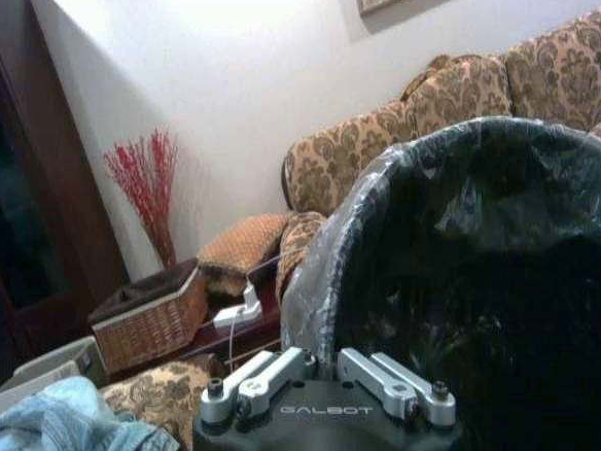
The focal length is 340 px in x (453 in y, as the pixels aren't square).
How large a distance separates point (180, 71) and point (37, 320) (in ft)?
4.273

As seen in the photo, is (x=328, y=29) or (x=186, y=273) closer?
(x=186, y=273)

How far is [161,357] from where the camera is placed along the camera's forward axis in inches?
56.39

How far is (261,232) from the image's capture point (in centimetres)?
174.6

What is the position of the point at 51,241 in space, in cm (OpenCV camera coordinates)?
(-128.9, 6.2, 172.0)

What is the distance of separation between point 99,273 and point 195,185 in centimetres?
65.6

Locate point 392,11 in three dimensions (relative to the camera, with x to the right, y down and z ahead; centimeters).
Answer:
(54.8, -95.4, 201.2)

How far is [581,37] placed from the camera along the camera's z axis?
1.771 meters

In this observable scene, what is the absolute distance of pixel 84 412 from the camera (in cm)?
69.4

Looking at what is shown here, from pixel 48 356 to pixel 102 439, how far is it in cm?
125.9

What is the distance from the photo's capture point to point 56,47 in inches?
76.66

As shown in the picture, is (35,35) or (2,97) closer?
(2,97)

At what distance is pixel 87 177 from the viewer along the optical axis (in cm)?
198.6

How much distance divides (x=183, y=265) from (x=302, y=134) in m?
0.921

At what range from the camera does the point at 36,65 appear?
5.871 ft

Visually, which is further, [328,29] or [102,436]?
[328,29]

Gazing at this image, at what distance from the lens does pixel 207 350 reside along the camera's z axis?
1.384 metres

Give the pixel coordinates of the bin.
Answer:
(480, 290)
